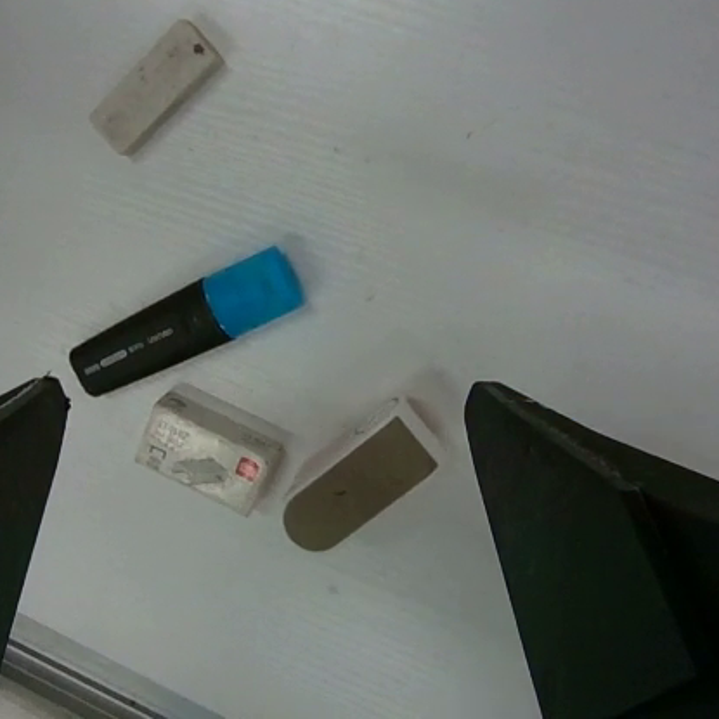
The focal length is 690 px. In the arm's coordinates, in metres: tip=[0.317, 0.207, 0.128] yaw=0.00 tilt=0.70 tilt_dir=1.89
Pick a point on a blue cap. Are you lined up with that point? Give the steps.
Blue cap: at (257, 290)
Going straight down, the gripper lands at: (346, 295)
Gap right in the picture ≈ -0.032 m
Gap up in the picture ≈ 0.004 m
Picture right, in the arm's axes = (cos(yaw), sin(yaw)) = (cos(0.00), sin(0.00)) = (1.000, 0.000)
Picture up, in the arm's axes = (-sin(yaw), cos(yaw)) = (0.000, 1.000)
Move = gap right * picture right + gap up * picture up = -0.032 * (1.000, 0.000) + 0.004 * (0.000, 1.000) = (-0.032, 0.004) m
New position = tip + move = (0.317, 0.207) + (-0.032, 0.004) = (0.285, 0.211) m
Length of the move = sqrt((-0.032)^2 + 0.004^2) = 0.032 m
Lined up (within 0.02 m)? 0.032 >= 0.02, so no
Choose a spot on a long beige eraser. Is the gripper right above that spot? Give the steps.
Long beige eraser: at (184, 59)
Going straight down, the gripper lands at: (346, 295)
Gap right in the picture ≈ -0.059 m
Gap up in the picture ≈ 0.088 m
Picture right, in the arm's axes = (cos(yaw), sin(yaw)) = (cos(0.00), sin(0.00)) = (1.000, 0.000)
Picture up, in the arm's axes = (-sin(yaw), cos(yaw)) = (0.000, 1.000)
Move = gap right * picture right + gap up * picture up = -0.059 * (1.000, 0.000) + 0.088 * (0.000, 1.000) = (-0.059, 0.088) m
New position = tip + move = (0.317, 0.207) + (-0.059, 0.088) = (0.258, 0.295) m
Length of the move = sqrt((-0.059)^2 + 0.088^2) = 0.106 m
Lined up (within 0.02 m)? 0.106 >= 0.02, so no
